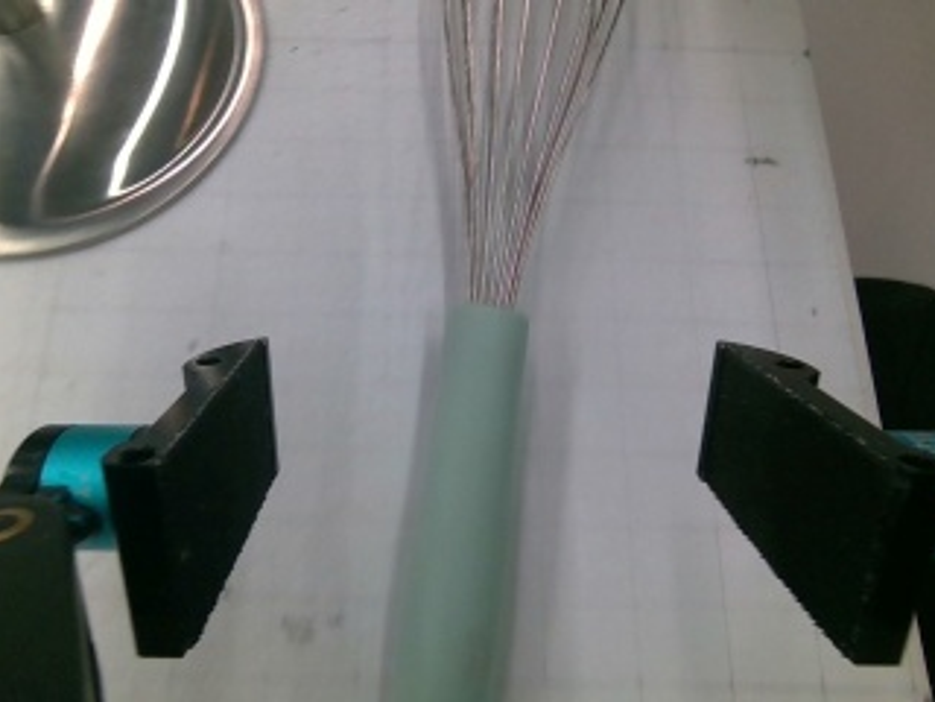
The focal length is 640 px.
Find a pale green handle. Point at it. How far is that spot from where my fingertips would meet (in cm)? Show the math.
Where the fingertips would meet: pixel (481, 393), depth ≈ 11.4 cm
Pale green handle: pixel (454, 601), depth ≈ 14.5 cm
Ahead = object depth - fingertip depth = 14.5 - 11.4 = 3.1 cm
Right of the fingertips ≈ -0.3 cm
Down from the fingertips ≈ 5.0 cm
Distance = sqrt(ahead^2 + right^2 + down^2) = sqrt(3.1^2 + (-0.3)^2 + 5.0^2) = 5.9 cm
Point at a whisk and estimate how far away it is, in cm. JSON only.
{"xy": [527, 45], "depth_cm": 21.4}
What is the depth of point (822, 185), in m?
0.202
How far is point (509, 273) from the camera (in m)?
0.192
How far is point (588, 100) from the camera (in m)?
0.208
